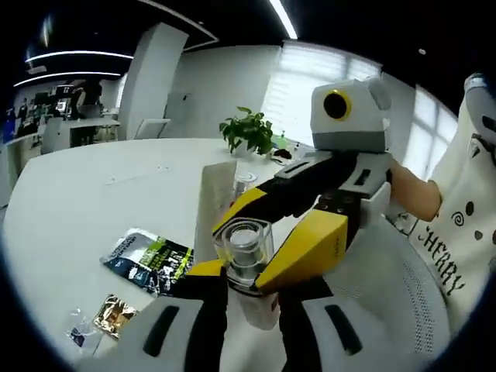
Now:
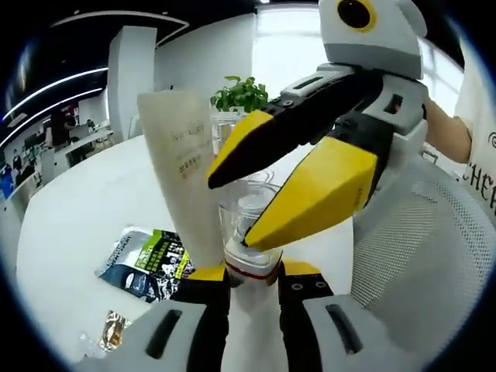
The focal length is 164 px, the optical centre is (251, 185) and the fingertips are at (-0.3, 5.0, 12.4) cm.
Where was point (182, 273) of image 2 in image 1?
[180, 275]
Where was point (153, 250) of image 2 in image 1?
[156, 253]
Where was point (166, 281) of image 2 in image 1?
[165, 279]
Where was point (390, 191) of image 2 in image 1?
[359, 241]
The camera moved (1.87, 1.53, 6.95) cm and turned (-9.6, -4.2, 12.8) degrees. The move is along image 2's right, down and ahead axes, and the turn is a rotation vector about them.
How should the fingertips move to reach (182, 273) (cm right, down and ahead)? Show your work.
In image 1: (180, 275)
Lens distortion: large, but it has little effect on this depth
Without the rotation = (180, 275) rotated by (9.6, 4.2, -12.8) degrees = (215, 251)
Parallax in x = 215 - 182 = 33 px
Pixels from centre = 215 - 251 = -36 px
Depth = (focal length * move right - pixels from centre * move ahead) / parallax = (164 * 1.87 - (-36) * 6.95) / 33 = (306.68 - (-250.2)) / 33 = 556.88 / 33 = 16.9 cm
Right of the camera ~ -8.5 cm
Down from the camera ~ 10.8 cm
From the fingertips = (right, down, depth) - fingertips = (-8.5, 10.8, 16.9) - (-0.3, 5.0, 12.4) = (-8.2, 5.8, 4.5) cm
Between the fingers? no
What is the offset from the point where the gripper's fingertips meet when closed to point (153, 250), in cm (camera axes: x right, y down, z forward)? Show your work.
In image 1: (156, 253)
Lens distortion: too large to triangulate
Depth ~ 18.4 cm
Right of the camera ~ -13.6 cm
Down from the camera ~ 9.0 cm
From the fingertips = (right, down, depth) - fingertips = (-13.6, 9.0, 18.4) - (-0.3, 5.0, 12.4) = (-13.3, 4.0, 6.0) cm
Between the fingers? no
